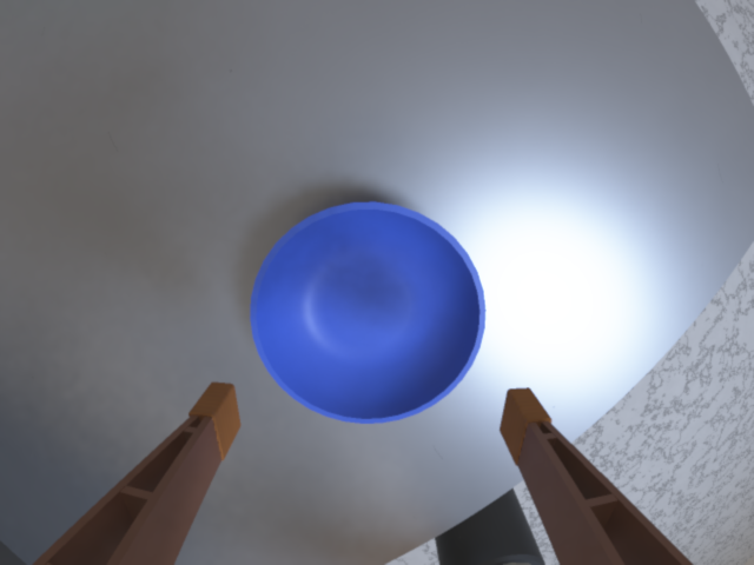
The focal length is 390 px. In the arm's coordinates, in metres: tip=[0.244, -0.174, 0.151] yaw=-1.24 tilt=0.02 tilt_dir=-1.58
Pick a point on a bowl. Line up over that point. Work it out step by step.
Bowl: pixel (368, 312)
Where the gripper would land: (369, 335)
Gap right in the image ≈ -0.001 m
Gap up in the image ≈ 0.012 m
Image right, in the arm's axes = (cos(yaw), sin(yaw)) = (cos(-1.24), sin(-1.24)) = (0.325, -0.946)
Image up, in the arm's axes = (-sin(yaw), cos(yaw)) = (0.946, 0.325)
Move = gap right × image right + gap up × image up = -0.001 × (0.325, -0.946) + 0.012 × (0.946, 0.325) = (0.011, 0.005) m
Goal = tip + move = (0.244, -0.174) + (0.011, 0.005) = (0.255, -0.169) m
Length of the move = √(0.011² + 0.005²) = 0.012 m
Already lined up (within 0.02 m)? 0.012 < 0.02, so yes
